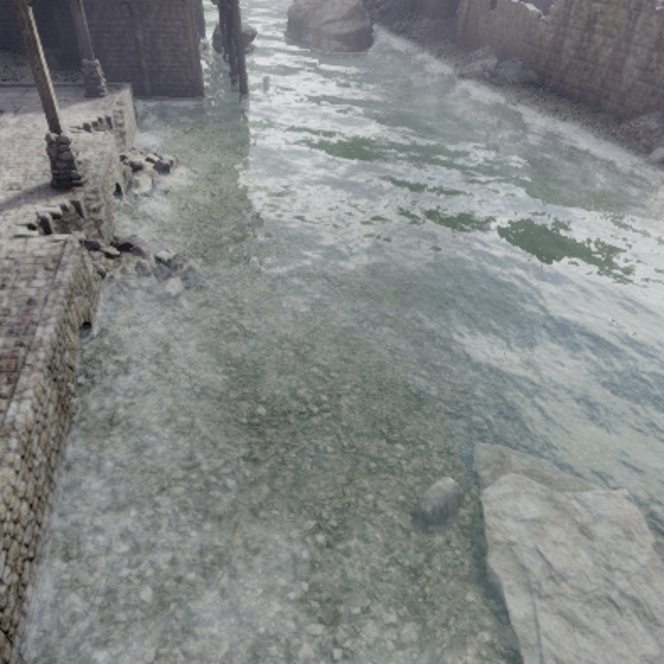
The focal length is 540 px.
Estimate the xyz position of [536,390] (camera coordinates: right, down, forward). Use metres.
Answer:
(4.67, 1.37, 12.13)

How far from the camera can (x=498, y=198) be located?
21817mm

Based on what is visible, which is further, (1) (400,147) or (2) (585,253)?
(1) (400,147)

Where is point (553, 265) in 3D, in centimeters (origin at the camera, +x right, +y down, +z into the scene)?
(703, -202, 1729)

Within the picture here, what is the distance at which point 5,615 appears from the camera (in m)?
6.10

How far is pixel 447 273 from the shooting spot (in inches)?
646

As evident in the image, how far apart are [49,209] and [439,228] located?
39.3ft

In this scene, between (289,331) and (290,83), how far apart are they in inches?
1069

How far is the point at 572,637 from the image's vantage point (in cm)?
705

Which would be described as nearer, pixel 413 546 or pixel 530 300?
pixel 413 546

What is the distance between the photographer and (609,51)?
28.2 meters

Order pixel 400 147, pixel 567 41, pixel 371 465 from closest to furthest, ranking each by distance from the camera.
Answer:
pixel 371 465
pixel 400 147
pixel 567 41

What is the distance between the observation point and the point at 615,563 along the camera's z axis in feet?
25.9

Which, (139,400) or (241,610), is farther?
(139,400)

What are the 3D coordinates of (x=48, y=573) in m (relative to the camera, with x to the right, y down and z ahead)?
(-4.08, 3.50, 7.49)

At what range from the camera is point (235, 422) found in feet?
34.5

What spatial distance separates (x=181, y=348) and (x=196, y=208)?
316 inches

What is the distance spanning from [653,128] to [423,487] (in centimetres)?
2321

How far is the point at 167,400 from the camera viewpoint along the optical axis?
10.8 meters

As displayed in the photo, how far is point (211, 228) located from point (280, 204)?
319cm

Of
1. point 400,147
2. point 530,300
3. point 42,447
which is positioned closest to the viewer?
point 42,447

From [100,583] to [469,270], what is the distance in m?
13.1

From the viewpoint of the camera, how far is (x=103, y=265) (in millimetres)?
14007
